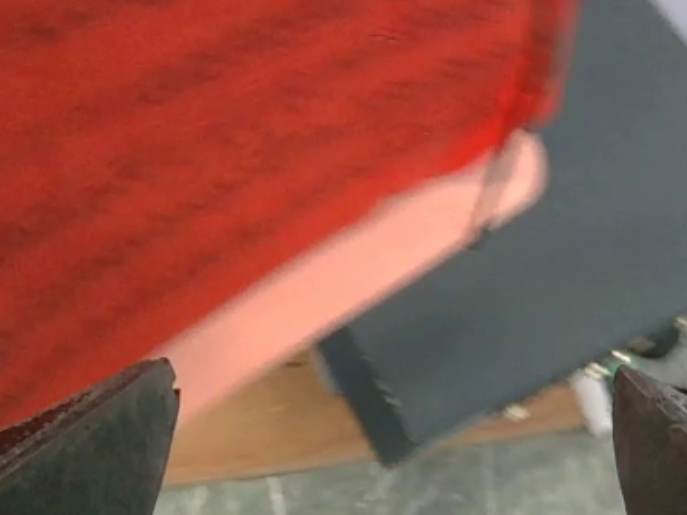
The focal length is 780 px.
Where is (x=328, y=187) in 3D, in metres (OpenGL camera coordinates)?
(-0.003, 0.018, -0.210)

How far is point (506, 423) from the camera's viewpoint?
751mm

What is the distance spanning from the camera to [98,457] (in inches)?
4.63

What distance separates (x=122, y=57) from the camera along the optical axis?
5.64 inches

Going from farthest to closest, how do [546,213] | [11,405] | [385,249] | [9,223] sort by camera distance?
[546,213] → [385,249] → [11,405] → [9,223]

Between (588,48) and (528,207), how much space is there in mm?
200

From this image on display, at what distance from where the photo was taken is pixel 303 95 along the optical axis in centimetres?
18.0

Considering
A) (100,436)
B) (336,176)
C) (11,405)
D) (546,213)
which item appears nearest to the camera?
(100,436)

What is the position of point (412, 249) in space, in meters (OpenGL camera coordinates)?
(0.022, 0.002, -0.248)

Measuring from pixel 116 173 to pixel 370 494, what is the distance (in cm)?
56.8

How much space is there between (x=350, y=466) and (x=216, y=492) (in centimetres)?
11.9

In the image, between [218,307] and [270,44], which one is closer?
[270,44]

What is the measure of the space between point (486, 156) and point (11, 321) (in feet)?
0.49

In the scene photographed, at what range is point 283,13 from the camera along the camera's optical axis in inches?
6.35

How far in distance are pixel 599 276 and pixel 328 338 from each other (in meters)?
0.17

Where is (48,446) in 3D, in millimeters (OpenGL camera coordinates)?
(-37, -24, -103)

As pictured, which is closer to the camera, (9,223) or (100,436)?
(100,436)

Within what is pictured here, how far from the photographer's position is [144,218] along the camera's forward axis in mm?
171

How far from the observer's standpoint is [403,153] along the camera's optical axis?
0.728 feet

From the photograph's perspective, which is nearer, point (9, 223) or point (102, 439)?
point (102, 439)

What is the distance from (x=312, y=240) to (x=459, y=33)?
0.07m

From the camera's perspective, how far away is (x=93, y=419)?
11.6cm

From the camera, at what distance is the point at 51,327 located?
171 mm
